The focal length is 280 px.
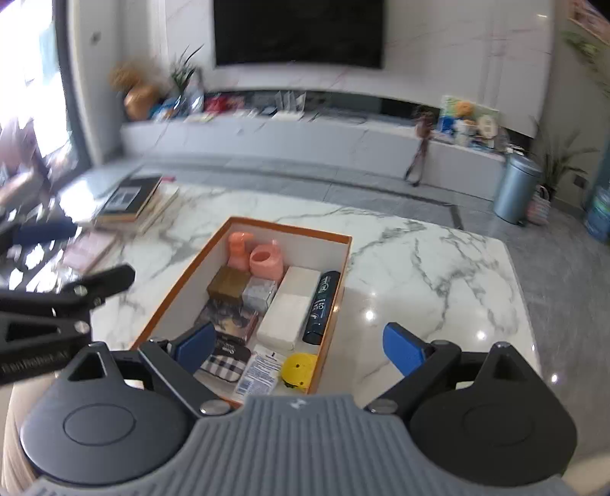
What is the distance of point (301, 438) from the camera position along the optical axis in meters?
0.047

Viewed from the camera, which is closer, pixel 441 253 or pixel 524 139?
pixel 441 253

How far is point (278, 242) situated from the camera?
476mm

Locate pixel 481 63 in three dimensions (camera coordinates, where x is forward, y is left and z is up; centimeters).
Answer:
(126.9, -118.8, 126.8)

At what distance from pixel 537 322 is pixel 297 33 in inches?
83.02

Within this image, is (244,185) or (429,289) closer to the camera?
(429,289)

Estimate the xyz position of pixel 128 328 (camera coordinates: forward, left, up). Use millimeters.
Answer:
(441, 315, -131)

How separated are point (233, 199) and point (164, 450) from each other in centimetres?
76.8

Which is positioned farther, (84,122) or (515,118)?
(84,122)

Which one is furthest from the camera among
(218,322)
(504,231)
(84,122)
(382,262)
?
(84,122)

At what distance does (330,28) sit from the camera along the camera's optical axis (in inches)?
54.20

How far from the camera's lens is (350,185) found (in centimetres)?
169.0

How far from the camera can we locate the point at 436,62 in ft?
4.565

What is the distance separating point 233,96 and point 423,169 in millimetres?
1534

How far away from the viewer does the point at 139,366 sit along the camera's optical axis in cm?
7.2

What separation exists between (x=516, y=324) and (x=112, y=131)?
10.482 ft

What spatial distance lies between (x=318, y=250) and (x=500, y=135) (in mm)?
1880

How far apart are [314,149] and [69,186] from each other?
7.271 feet

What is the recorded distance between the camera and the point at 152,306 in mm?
484

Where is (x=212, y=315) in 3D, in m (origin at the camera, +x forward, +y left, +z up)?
(0.442, 0.144, -0.095)

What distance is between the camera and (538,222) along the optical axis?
1.435m

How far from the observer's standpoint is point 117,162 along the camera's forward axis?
2.183 meters

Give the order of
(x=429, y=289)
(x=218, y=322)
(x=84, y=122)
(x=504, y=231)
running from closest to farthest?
(x=218, y=322) < (x=429, y=289) < (x=504, y=231) < (x=84, y=122)
